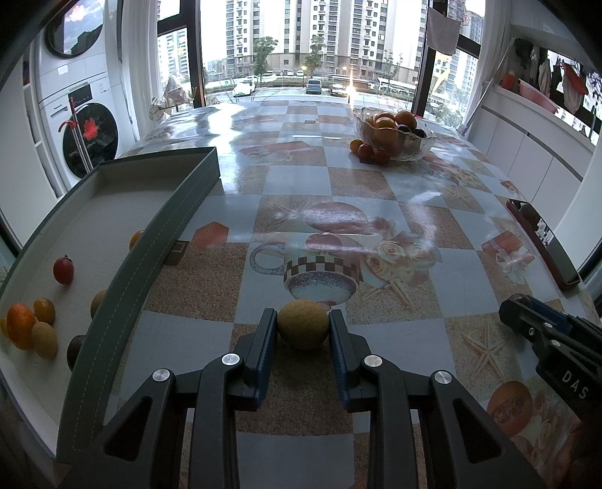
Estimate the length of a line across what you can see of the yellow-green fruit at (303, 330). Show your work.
Physical span ≈ 2.6 cm
Endpoints: (303, 299), (303, 350)
Span in pixels = 350 - 299 = 51 px
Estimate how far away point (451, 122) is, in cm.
148.8
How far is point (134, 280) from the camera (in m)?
0.119
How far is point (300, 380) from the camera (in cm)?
10.8
